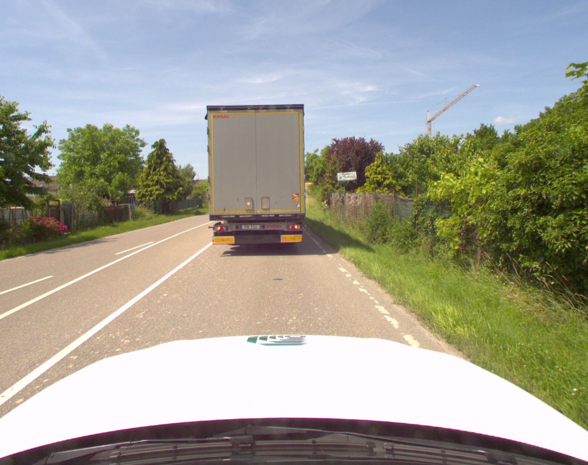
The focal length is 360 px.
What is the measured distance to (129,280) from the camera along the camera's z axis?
6866 mm

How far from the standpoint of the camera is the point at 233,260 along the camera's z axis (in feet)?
29.5

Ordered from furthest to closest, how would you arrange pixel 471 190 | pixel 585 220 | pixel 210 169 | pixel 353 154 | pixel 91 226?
pixel 353 154 → pixel 91 226 → pixel 210 169 → pixel 471 190 → pixel 585 220

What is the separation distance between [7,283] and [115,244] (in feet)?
21.4

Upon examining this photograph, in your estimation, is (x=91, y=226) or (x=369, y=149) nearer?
(x=91, y=226)

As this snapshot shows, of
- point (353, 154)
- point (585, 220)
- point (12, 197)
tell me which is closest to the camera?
point (585, 220)

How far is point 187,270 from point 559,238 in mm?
6388

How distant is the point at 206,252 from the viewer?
10228mm

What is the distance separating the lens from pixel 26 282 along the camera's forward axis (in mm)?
6704

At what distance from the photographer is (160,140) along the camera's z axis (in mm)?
34995

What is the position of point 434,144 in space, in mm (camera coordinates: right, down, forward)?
(6568, -4113, 17186)

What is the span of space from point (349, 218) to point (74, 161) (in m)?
43.3

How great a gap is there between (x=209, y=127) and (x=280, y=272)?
4.30 meters

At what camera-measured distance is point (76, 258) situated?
9736mm

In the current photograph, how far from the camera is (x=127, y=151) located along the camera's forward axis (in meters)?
48.2

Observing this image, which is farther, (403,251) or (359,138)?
(359,138)

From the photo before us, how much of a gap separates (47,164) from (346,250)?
12.2 metres

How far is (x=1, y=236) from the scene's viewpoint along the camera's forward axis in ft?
45.5

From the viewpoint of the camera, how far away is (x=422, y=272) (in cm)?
737

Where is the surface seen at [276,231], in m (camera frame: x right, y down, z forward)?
(-0.51, -0.05, 9.94)

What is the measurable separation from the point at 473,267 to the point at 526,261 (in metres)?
1.93

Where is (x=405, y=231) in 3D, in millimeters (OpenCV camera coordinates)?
(2923, -53, 9830)

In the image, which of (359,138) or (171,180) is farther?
(359,138)
